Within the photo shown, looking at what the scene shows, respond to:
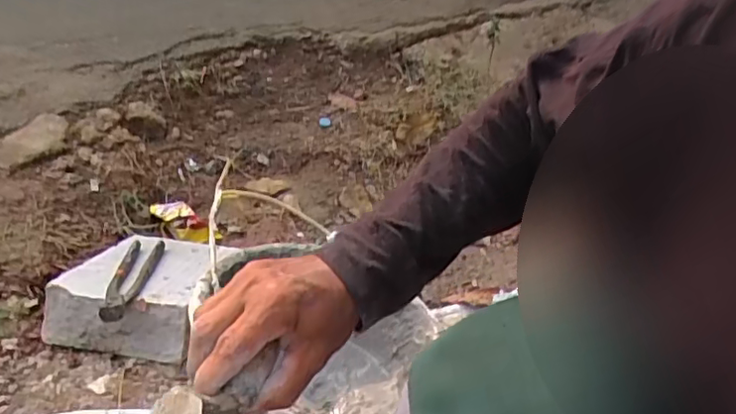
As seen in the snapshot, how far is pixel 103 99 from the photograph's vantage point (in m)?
1.210

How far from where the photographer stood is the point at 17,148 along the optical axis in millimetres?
1052

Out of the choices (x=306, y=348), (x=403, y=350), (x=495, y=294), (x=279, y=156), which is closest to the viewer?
(x=306, y=348)

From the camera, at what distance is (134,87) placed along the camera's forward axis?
1275 mm

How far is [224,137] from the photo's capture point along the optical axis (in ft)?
4.259

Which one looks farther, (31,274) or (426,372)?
(31,274)

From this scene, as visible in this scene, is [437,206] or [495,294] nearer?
[437,206]

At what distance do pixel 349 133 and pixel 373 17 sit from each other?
54.5 cm

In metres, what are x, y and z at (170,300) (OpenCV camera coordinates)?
(-0.248, 0.117, 0.750)

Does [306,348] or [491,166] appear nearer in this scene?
[306,348]

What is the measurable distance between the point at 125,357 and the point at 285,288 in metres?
0.492

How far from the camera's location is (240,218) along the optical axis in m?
1.109

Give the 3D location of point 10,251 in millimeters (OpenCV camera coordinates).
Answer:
(-545, 67, 913)

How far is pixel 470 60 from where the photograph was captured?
64.64 inches

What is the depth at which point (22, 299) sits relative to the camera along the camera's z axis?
873 millimetres

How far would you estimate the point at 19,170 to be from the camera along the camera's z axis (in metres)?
1.033

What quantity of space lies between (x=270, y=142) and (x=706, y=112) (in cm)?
112.1

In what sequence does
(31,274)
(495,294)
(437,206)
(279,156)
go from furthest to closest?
1. (279,156)
2. (495,294)
3. (31,274)
4. (437,206)

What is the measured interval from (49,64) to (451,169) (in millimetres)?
1143

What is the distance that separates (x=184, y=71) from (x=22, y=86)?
1.091 feet

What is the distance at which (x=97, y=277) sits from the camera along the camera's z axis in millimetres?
805

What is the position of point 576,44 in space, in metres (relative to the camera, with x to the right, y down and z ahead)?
(0.136, -0.106, 0.389)

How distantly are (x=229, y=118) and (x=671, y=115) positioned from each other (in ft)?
3.813
